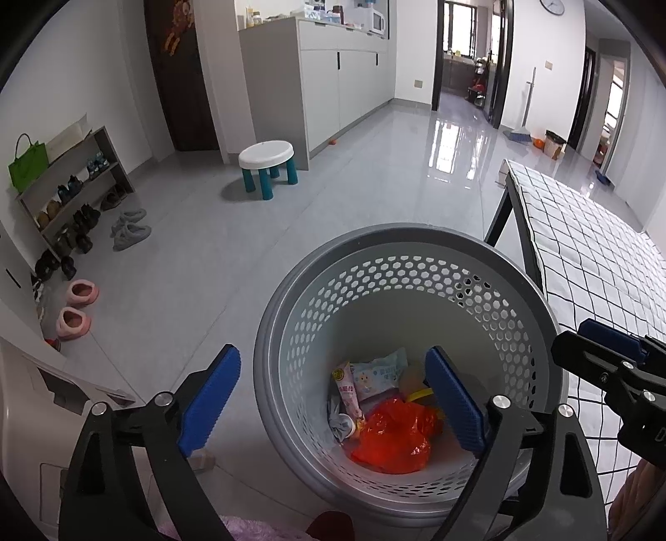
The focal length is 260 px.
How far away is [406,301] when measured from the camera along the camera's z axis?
1.032 ft

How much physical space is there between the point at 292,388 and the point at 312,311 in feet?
0.26

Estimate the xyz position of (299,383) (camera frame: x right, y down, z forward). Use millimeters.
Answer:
(-33, 100, 228)

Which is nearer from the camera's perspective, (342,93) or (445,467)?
(445,467)

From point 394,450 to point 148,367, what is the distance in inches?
29.50

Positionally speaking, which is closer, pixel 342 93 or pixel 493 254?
pixel 493 254

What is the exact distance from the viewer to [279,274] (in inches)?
32.57

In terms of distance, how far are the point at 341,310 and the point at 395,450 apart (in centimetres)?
17.7

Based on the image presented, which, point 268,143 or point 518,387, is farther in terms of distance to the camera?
point 268,143

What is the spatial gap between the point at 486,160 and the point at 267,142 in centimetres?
151.2

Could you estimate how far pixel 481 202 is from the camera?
1115 mm

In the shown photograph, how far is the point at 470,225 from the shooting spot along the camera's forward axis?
993 millimetres

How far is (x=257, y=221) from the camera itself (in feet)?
3.33

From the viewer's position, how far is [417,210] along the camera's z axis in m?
1.05

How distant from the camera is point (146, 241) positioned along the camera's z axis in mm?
991

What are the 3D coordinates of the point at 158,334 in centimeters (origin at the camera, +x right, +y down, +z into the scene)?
(-57.8, 18.3, 68.4)

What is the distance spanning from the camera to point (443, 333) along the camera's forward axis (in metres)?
0.32

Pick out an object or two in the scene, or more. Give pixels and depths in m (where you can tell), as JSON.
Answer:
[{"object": "pale blue wipes packet", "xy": [381, 368], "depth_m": 0.374}, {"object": "shoe rack", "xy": [70, 195]}, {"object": "red plastic bag", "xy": [391, 436], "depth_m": 0.252}, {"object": "yellow scrap", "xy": [416, 393], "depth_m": 0.335}, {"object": "grey perforated basket", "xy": [374, 237], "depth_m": 0.248}, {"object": "pink snack wrapper", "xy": [347, 395], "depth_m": 0.345}]
